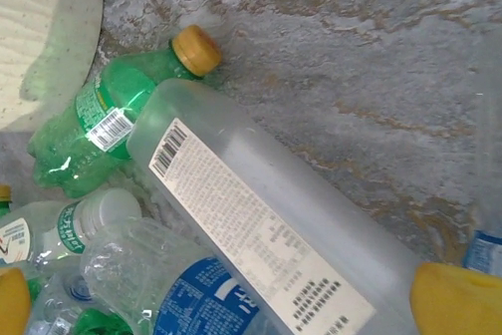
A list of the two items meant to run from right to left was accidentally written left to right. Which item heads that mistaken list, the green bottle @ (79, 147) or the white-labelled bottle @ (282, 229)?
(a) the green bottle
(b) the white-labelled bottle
(a) the green bottle
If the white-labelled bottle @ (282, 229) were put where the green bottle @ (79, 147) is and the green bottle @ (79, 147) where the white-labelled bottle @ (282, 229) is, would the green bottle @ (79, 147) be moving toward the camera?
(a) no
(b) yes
(b) yes
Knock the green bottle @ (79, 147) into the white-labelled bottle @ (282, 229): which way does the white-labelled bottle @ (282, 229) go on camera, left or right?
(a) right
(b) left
(a) right
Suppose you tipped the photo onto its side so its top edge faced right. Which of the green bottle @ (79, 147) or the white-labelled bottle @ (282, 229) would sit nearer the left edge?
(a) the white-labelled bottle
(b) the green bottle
(a) the white-labelled bottle
